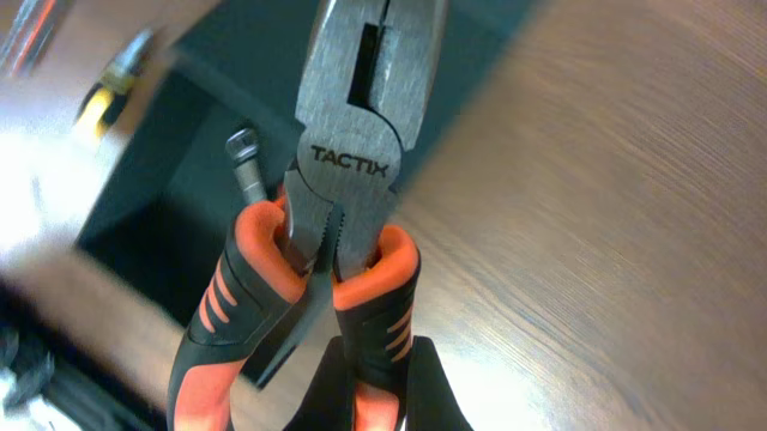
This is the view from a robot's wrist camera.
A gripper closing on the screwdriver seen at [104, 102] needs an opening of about 2.9 cm.
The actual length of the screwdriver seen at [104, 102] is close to 12.1 cm.
